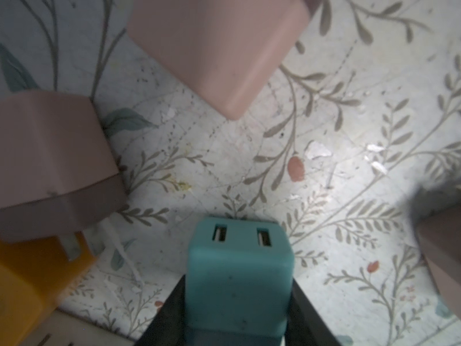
Q: Does the teal plug at x=238, y=254 lie closer than 0.5 inches to the tips of the claw?
A: no
